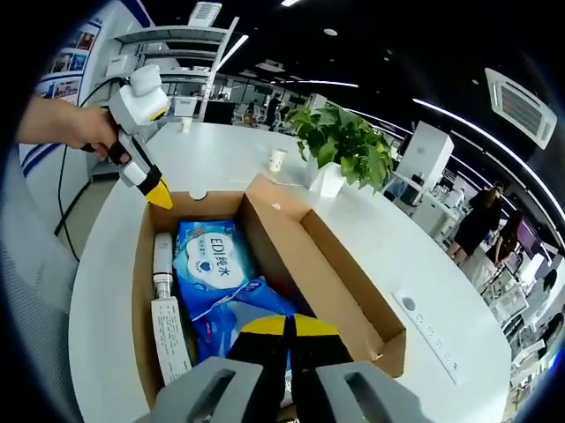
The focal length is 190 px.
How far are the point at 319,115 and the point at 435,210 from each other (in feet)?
9.356

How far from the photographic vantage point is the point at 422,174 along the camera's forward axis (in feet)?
13.460

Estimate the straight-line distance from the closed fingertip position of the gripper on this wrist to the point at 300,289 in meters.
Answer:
0.053

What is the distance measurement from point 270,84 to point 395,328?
22.332 feet

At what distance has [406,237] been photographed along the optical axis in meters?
0.616

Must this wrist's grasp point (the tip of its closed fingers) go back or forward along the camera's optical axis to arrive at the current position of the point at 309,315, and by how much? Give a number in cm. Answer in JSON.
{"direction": "forward", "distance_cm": 3.5}

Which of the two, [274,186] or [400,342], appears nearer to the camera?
[400,342]

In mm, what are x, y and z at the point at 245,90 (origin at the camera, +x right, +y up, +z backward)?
(-1441, 4493, -4787)

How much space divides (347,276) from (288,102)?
258.67 inches

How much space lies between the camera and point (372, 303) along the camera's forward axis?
0.257m

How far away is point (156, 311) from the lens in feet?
0.408

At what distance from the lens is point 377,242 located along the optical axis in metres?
0.498

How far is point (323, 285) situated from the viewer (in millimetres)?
239

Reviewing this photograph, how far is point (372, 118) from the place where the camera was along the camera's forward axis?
4957mm

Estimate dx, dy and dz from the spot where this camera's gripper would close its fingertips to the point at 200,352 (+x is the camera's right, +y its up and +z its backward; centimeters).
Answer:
(-9.6, -6.5, -0.5)

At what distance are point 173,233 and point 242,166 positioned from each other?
0.440 meters

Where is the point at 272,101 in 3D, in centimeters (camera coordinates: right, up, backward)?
(-57.5, 413.1, -512.0)

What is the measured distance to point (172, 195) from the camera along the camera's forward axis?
0.232m

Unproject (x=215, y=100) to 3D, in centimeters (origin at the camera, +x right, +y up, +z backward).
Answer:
(-102.6, 175.4, -200.4)

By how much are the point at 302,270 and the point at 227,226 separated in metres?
0.148

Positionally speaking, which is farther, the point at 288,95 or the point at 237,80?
the point at 288,95

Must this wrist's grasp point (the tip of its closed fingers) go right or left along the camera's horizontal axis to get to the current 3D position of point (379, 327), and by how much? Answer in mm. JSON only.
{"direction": "right", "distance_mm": 127}

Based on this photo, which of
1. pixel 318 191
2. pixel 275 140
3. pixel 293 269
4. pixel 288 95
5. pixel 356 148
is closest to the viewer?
pixel 293 269

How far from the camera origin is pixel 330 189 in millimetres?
622

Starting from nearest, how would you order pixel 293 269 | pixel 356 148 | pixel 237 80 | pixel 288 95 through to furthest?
1. pixel 293 269
2. pixel 356 148
3. pixel 237 80
4. pixel 288 95

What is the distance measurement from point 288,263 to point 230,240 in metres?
0.117
